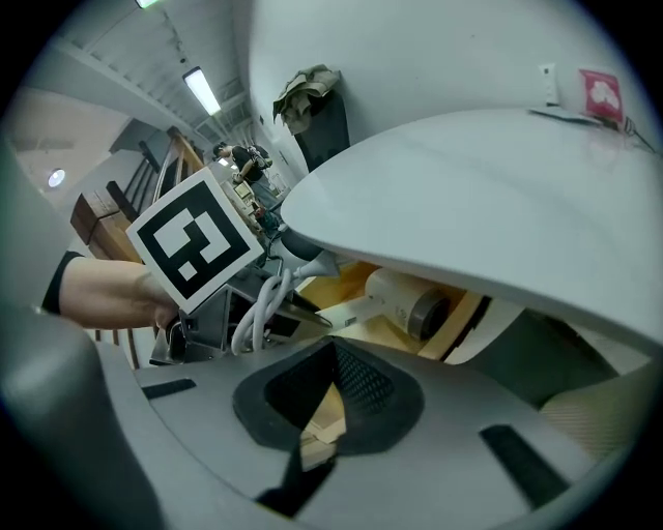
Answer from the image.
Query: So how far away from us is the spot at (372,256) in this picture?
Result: 0.062 m
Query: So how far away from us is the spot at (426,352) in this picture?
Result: 0.129 m
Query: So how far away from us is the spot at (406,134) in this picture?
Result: 0.219 m
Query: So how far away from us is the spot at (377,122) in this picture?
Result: 0.591 m
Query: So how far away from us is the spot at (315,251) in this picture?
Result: 0.719 m
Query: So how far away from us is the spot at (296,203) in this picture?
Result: 0.168 m
